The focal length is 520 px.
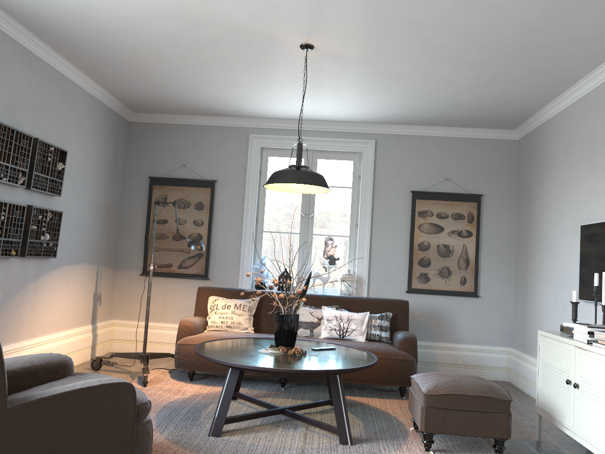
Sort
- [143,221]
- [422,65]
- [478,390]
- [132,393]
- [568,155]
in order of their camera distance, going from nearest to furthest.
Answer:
[132,393], [478,390], [422,65], [568,155], [143,221]

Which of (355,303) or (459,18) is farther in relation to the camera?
(355,303)

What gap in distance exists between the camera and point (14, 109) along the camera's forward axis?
13.0ft

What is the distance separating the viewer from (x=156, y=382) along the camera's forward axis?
14.7ft

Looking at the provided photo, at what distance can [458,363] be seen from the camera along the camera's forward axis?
223 inches

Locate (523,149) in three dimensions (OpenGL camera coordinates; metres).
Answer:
(2.41, 0.81, -5.71)

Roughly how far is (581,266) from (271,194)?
3.24m

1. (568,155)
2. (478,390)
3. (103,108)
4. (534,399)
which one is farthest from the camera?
(103,108)

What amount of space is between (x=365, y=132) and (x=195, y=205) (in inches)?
82.7

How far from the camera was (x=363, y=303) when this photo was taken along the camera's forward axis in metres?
5.22

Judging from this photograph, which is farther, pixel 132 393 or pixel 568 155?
pixel 568 155

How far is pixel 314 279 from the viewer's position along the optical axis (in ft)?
18.7

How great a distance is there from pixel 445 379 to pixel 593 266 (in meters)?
1.58

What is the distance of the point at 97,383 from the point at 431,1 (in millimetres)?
2768

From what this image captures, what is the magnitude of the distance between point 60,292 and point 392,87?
3.54m

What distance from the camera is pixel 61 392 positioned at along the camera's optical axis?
215cm

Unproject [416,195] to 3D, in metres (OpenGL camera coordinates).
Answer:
(1.27, 0.31, -5.84)

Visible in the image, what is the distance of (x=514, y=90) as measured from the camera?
4.58 metres

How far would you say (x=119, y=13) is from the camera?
3566 millimetres

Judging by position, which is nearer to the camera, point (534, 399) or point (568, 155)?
point (568, 155)

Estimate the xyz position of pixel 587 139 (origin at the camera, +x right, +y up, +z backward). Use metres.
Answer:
(2.31, 0.68, -4.25)

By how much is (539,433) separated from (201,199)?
4.03 m

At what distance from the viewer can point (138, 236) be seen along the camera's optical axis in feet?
19.7
